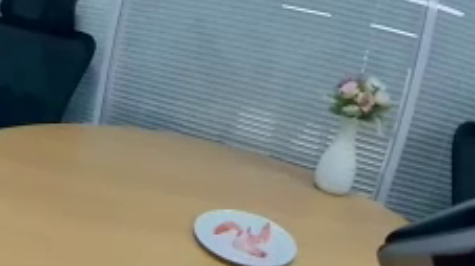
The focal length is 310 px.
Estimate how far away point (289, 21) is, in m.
0.993
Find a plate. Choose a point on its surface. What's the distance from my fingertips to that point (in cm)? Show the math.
Where the fingertips would meet: at (240, 249), depth: about 11.0 cm
Plate: at (245, 237), depth: about 44.5 cm
Forward = object depth - fingertip depth = 44.5 - 11.0 = 33.5 cm
Right of the fingertips: about 3.3 cm
Down from the fingertips: about 14.4 cm
Straight-line distance = sqrt(forward^2 + right^2 + down^2) = sqrt(33.5^2 + 3.3^2 + 14.4^2) = 36.6 cm
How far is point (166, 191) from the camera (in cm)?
56.0
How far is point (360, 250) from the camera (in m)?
0.479
